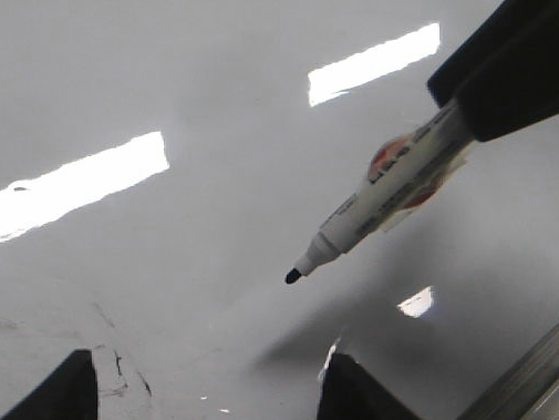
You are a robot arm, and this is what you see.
fingertip-to-marker seen at column 375, row 195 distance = 4.7 inches.
